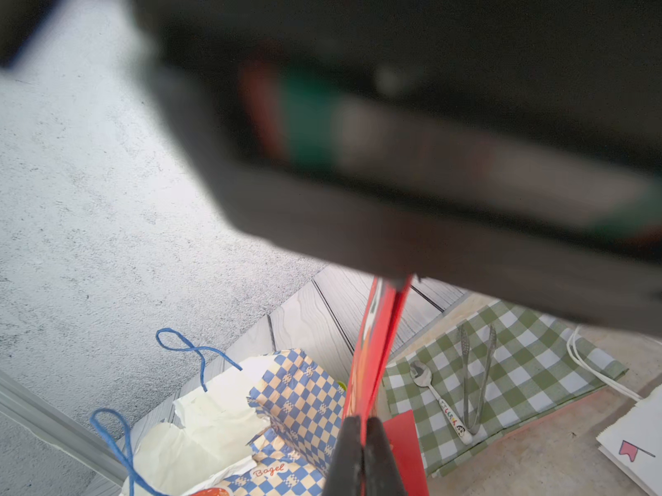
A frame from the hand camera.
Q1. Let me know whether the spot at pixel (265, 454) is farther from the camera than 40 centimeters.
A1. no

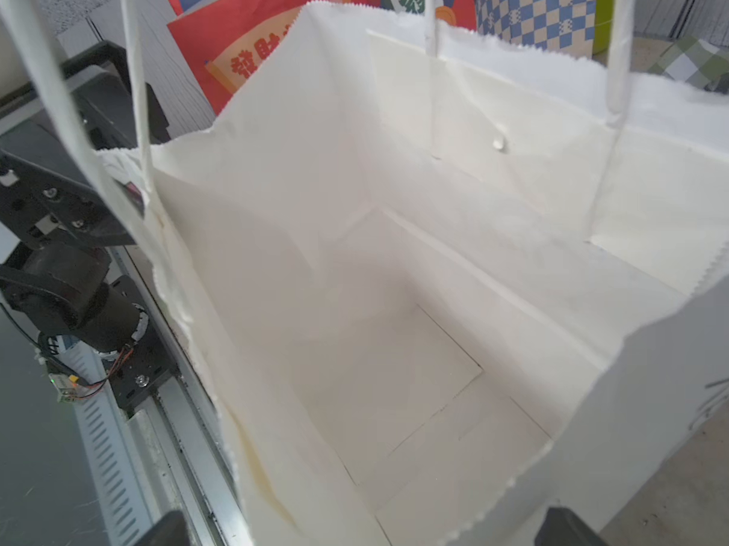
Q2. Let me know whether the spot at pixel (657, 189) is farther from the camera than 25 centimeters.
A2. no

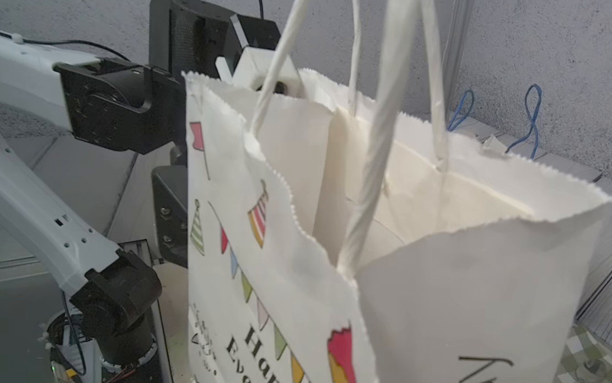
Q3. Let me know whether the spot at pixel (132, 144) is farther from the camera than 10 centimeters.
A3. yes

